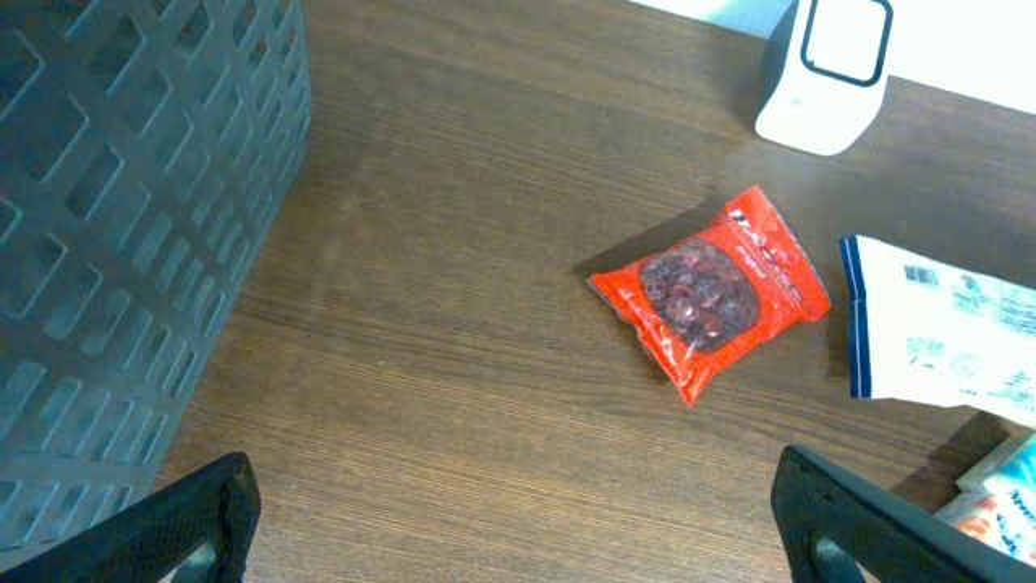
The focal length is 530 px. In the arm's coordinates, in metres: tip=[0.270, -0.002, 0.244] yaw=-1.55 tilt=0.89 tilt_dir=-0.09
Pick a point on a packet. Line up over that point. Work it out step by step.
Packet: at (941, 318)
Going straight down, the gripper lands at: (455, 515)
Error right in the picture ≈ 0.360 m
Error up in the picture ≈ 0.144 m
Picture right, in the arm's axes = (cos(yaw), sin(yaw)) = (cos(-1.55), sin(-1.55)) = (0.021, -1.000)
Picture up, in the arm's axes = (-sin(yaw), cos(yaw)) = (1.000, 0.021)
Move = error right × picture right + error up × picture up = 0.360 × (0.021, -1.000) + 0.144 × (1.000, 0.021) = (0.152, -0.357) m
Target = tip + move = (0.270, -0.002) + (0.152, -0.357) = (0.422, -0.359) m
Length of the move = √(0.152² + (-0.357)²) = 0.388 m
Lined up before the move (within 0.02 m)? 0.388 ≥ 0.02, so no
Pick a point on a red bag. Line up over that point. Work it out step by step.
Red bag: at (709, 297)
Going straight down, the gripper lands at: (455, 515)
Error right in the picture ≈ 0.173 m
Error up in the picture ≈ 0.148 m
Picture right, in the arm's axes = (cos(yaw), sin(yaw)) = (cos(-1.55), sin(-1.55)) = (0.021, -1.000)
Picture up, in the arm's axes = (-sin(yaw), cos(yaw)) = (1.000, 0.021)
Move = error right × picture right + error up × picture up = 0.173 × (0.021, -1.000) + 0.148 × (1.000, 0.021) = (0.152, -0.170) m
Target = tip + move = (0.270, -0.002) + (0.152, -0.170) = (0.422, -0.172) m
Length of the move = √(0.152² + (-0.170)²) = 0.228 m
Lined up before the move (within 0.02 m)? 0.228 ≥ 0.02, so no
